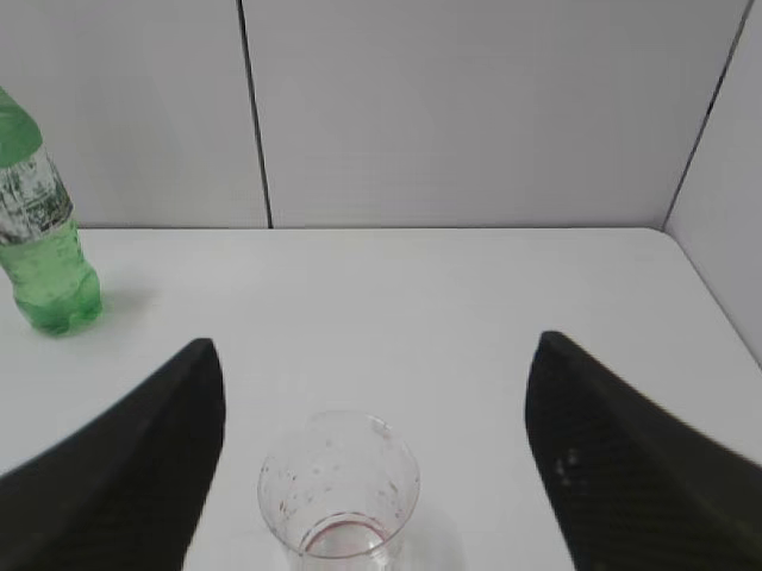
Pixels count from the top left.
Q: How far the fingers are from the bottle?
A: Roughly 39.0 cm
